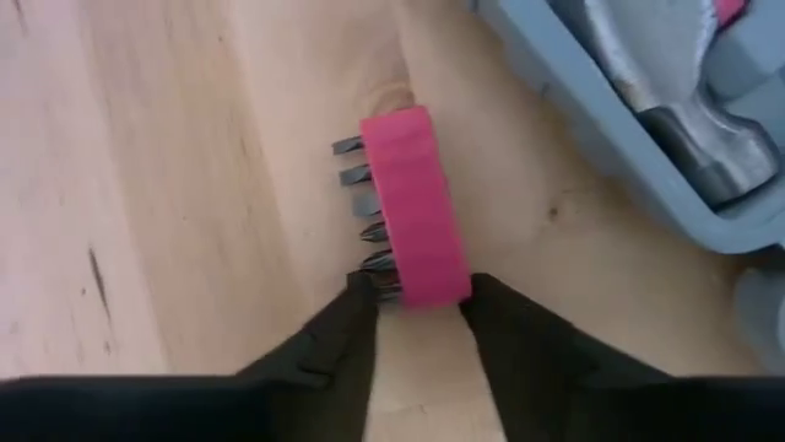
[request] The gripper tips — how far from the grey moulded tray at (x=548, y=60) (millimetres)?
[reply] 64 millimetres
